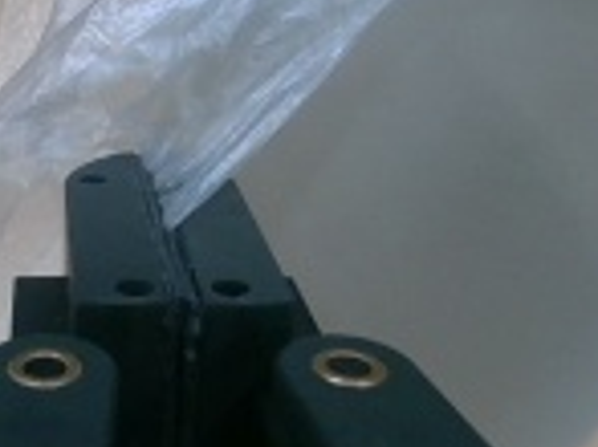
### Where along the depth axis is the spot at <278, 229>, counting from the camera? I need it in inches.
I'd say 6.3 in.

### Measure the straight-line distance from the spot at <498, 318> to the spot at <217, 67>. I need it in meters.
Just about 0.070 m.

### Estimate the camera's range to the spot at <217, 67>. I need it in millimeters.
The spot at <217, 67> sits about 107 mm away.

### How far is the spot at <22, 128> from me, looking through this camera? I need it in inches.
Estimated at 5.2 in.

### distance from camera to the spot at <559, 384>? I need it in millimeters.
About 174 mm.

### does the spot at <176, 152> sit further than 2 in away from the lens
yes

